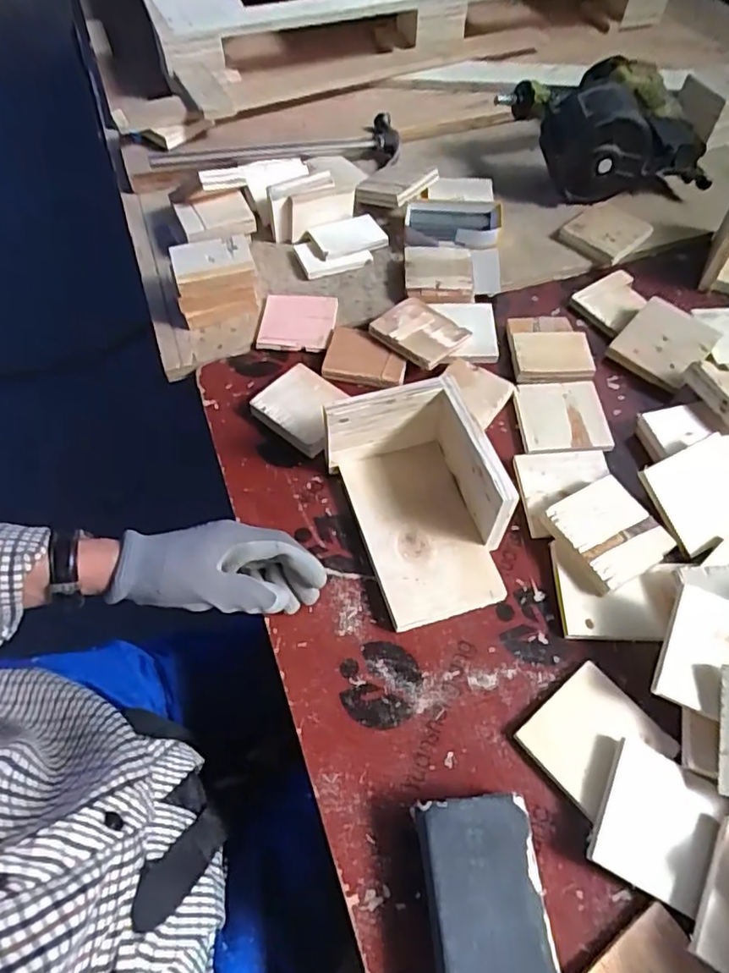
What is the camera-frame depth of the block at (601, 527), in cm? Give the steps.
Opposite edges: (574, 492), (643, 573)
Real span parallel to the image plane ≈ 9.7 cm
Span in the image = sqrt((643 - 574)^2 + (573 - 492)^2) = 106 px
Focal length ≈ 590 px
Depth = focal length * real span / span in the image = 590 * 9.7 / 106 = 54.0 cm
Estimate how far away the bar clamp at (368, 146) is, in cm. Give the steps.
Opposite edges: (152, 167), (392, 124)
Real span parallel to the image plane ≈ 33.6 cm
Span in the image = sqrt((392 - 152)^2 + (167 - 124)^2) = 244 px
Depth = focal length * real span / span in the image = 590 * 33.6 / 244 = 81.2 cm
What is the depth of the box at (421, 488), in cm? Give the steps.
Opposite edges: (384, 389), (476, 609)
Real span parallel to the image plane ≈ 21.4 cm
Span in the image = sqrt((476 - 384)^2 + (609 - 389)^2) = 238 px
Depth = focal length * real span / span in the image = 590 * 21.4 / 238 = 53.1 cm
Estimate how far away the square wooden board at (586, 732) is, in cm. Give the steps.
Opposite edges: (580, 667), (673, 759)
Real span parallel to the image plane ≈ 10.2 cm
Span in the image = sqrt((673 - 580)^2 + (759 - 667)^2) = 131 px
Depth = focal length * real span / span in the image = 590 * 10.2 / 131 = 45.9 cm
